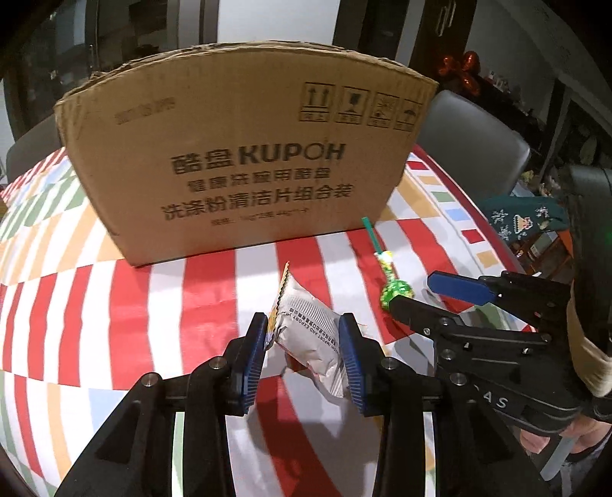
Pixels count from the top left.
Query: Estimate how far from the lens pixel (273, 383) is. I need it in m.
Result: Roughly 0.134 metres
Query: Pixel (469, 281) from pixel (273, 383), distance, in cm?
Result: Roughly 15.4 centimetres
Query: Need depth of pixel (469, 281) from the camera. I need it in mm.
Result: Roughly 140 millimetres
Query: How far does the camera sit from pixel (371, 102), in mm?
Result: Roughly 108 millimetres
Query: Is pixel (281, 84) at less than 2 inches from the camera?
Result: No
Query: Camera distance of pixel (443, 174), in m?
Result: Roughly 0.328 metres
